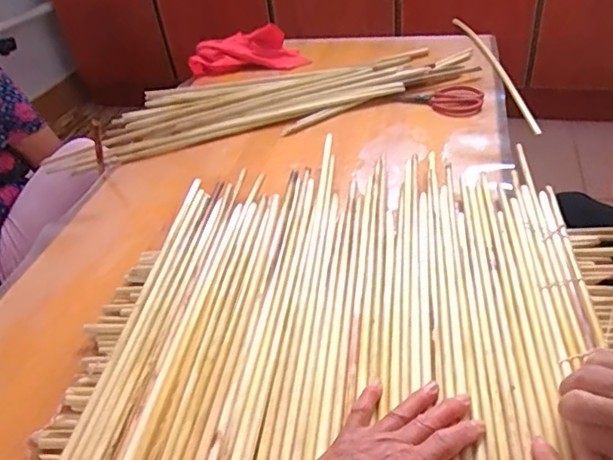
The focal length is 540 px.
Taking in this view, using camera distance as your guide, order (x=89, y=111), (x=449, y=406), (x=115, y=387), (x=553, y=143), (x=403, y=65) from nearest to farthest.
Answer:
(x=449, y=406) → (x=115, y=387) → (x=403, y=65) → (x=553, y=143) → (x=89, y=111)

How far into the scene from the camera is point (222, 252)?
61.4cm

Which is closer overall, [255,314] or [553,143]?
[255,314]

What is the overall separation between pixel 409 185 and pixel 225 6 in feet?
3.884

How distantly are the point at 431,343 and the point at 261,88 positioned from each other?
592mm

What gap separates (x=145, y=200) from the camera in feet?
2.516

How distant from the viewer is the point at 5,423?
51.0 cm

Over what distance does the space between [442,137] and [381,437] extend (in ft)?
1.690

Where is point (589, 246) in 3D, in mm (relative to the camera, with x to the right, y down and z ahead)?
(310, 18, 575)

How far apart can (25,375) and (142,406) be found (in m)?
0.150

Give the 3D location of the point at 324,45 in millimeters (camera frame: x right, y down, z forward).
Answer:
(37, -375, 1088)

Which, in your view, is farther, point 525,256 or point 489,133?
point 489,133

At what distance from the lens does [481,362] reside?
471 millimetres

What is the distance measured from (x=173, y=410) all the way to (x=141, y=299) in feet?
0.466

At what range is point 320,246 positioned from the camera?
0.608m

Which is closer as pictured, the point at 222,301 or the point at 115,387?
the point at 115,387

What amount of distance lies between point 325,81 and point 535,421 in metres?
0.667

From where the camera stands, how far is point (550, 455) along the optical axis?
1.271ft

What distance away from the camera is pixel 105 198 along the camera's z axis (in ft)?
2.559

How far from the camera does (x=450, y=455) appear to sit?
15.73 inches

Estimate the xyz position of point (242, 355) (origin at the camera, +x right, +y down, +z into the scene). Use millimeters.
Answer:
(-60, 117, 504)

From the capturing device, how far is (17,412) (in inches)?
20.30

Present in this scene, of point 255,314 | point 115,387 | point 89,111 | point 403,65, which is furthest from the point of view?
point 89,111
